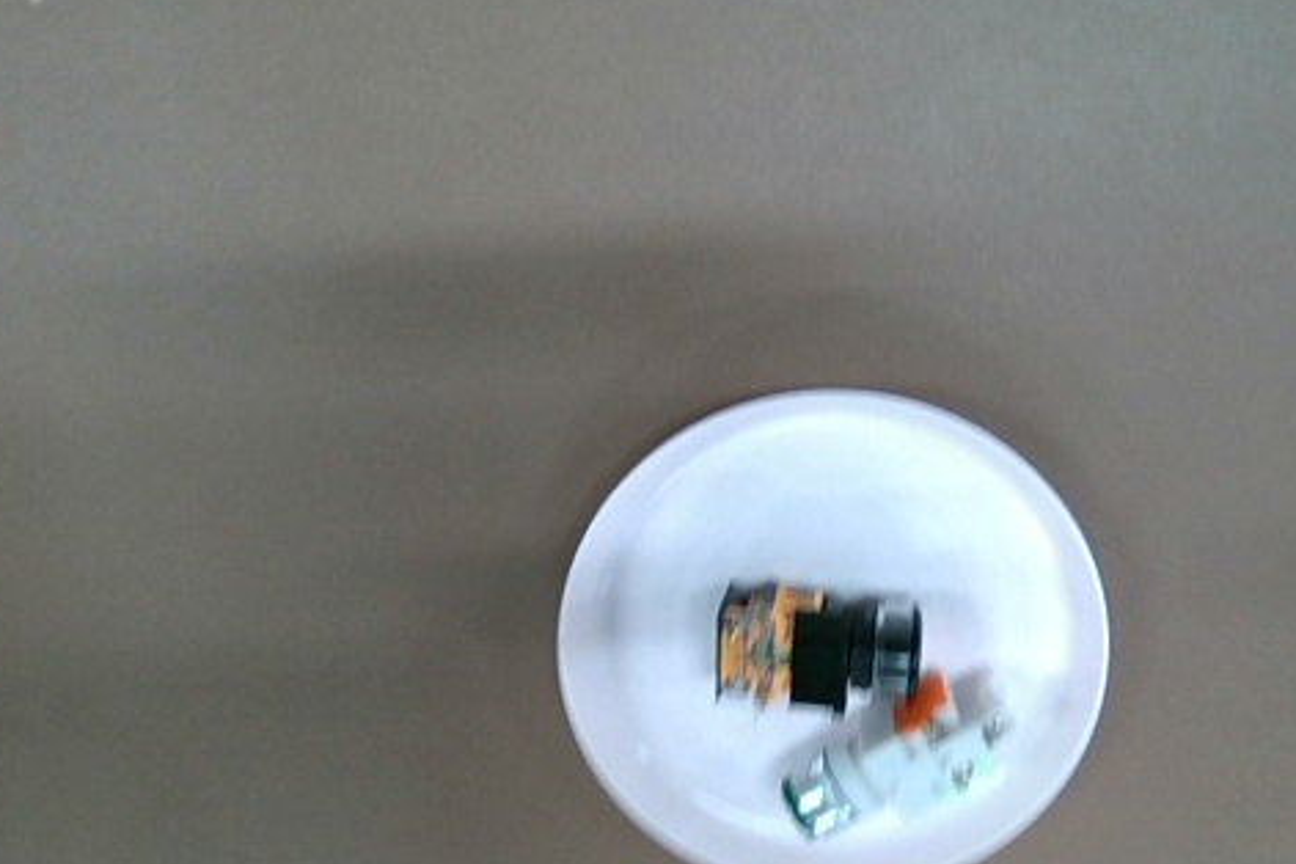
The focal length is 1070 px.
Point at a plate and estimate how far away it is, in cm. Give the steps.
Location: (821, 488)
Opposite edges: (559, 645), (1107, 645)
Apparent size = 1107 - 559 = 548 px
True size: about 18.5 cm
Distance = focal length * true size / apparent size = 1070 * 18.5 / 548 = 36.1 cm
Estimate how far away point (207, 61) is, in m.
0.321
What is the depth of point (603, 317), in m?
0.342
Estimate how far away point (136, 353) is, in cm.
35.3
